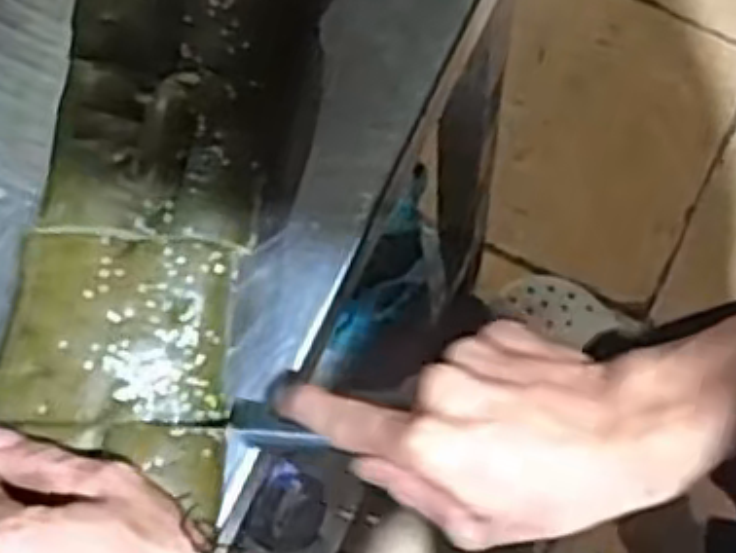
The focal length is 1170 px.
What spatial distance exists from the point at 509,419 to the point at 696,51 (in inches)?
47.25

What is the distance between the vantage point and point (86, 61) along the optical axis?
53.0 centimetres

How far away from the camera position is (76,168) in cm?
51.8

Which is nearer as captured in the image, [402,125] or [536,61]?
[402,125]

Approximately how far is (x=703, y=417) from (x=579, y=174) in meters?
1.078

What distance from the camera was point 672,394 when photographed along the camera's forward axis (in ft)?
1.423

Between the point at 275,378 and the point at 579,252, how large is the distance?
96.2 cm

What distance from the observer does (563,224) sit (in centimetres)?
145.8

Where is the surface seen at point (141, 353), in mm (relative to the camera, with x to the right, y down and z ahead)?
(-94, 32, 505)

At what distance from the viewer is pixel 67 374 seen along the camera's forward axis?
1.665 feet

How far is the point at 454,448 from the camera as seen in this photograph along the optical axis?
44.9 cm

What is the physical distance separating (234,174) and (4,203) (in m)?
0.120

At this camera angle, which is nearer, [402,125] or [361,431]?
[361,431]

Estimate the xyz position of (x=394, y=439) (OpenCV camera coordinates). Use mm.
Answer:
(11, 64, 461)

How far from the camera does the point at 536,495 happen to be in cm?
44.7

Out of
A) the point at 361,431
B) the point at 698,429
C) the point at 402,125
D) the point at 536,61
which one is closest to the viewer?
the point at 698,429

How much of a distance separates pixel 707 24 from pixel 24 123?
1.170 metres

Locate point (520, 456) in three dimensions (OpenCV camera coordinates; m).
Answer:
(0.059, 0.069, 0.446)

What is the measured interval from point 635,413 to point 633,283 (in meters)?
1.027

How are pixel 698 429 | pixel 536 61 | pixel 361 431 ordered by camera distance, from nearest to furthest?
pixel 698 429
pixel 361 431
pixel 536 61

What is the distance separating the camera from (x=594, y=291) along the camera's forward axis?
1.439 m

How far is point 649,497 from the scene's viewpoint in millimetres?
440

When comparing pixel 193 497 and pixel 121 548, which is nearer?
pixel 121 548
